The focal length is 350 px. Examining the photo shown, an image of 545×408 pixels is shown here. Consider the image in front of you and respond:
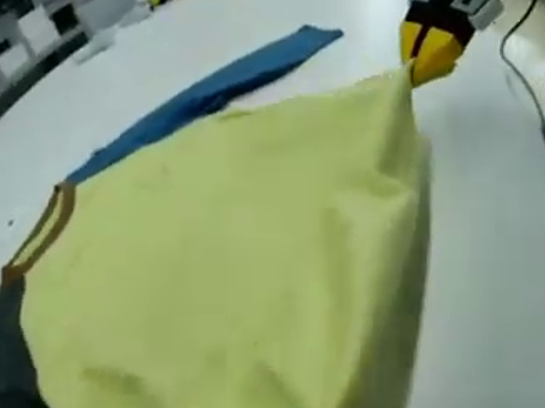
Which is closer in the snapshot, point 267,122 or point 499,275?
point 499,275

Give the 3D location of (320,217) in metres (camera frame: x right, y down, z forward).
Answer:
(0.034, 0.009, 0.247)

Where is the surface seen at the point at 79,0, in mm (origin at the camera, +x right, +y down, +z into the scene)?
(-1356, -1452, 1886)

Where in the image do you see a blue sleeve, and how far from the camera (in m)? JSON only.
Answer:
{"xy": [224, 87], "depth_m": 0.413}

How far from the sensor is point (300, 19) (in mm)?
609

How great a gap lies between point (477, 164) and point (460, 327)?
0.506ft

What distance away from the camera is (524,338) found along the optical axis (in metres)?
0.16

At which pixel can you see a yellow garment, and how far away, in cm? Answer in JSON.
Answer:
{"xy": [224, 278], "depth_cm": 23.5}

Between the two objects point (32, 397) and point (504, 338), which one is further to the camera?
point (32, 397)

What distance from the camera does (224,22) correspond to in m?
0.70

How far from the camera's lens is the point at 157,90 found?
0.50m

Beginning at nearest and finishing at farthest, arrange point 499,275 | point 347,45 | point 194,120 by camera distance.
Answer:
point 499,275
point 194,120
point 347,45

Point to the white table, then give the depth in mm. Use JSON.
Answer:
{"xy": [507, 312], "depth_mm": 175}

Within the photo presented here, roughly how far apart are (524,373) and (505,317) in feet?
0.13

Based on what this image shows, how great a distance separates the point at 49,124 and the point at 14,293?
41.6 centimetres

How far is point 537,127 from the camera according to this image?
288mm

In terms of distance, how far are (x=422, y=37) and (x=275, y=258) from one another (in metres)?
0.20

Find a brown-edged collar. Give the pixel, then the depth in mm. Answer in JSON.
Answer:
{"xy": [40, 225], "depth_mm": 337}

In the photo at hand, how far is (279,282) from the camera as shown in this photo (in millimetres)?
220

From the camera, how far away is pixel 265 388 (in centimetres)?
17.2

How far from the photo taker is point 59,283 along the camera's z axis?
26.6 cm
